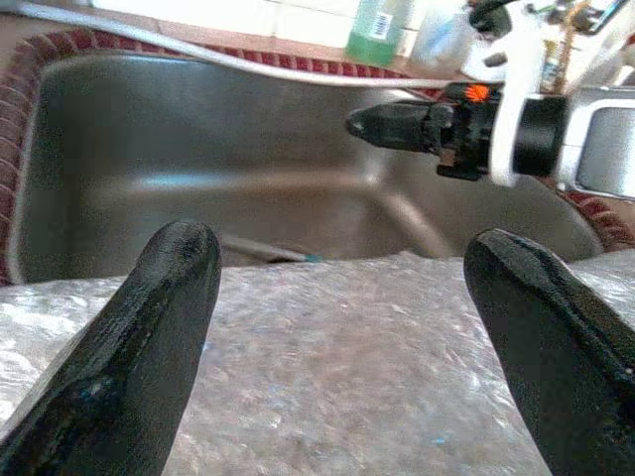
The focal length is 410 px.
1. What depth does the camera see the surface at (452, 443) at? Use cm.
Approximately 10.9 centimetres.
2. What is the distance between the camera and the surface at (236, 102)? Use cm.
41.8 centimetres.
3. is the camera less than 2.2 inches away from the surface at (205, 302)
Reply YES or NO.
NO
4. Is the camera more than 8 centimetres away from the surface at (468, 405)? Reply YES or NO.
YES
